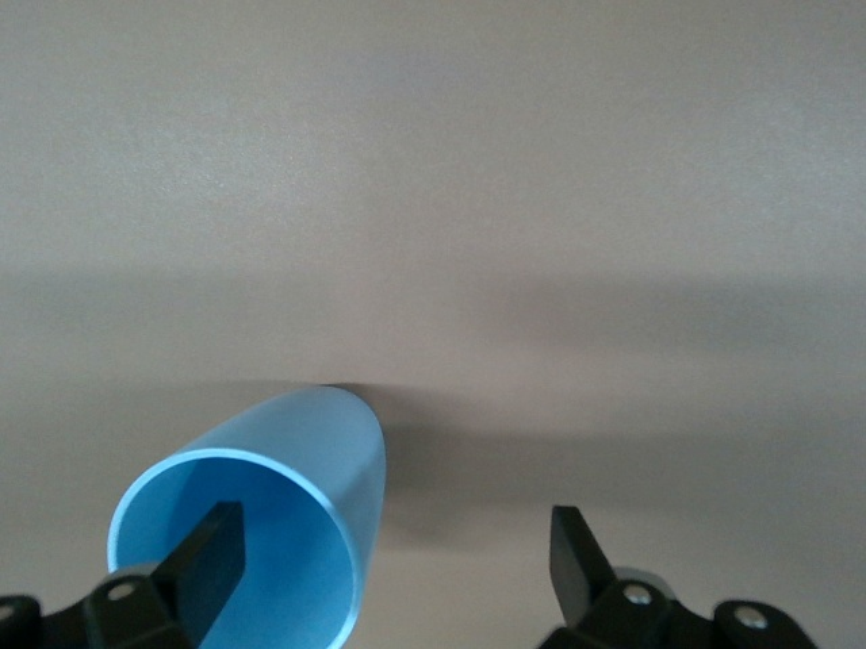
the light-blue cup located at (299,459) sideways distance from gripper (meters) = left by 0.030
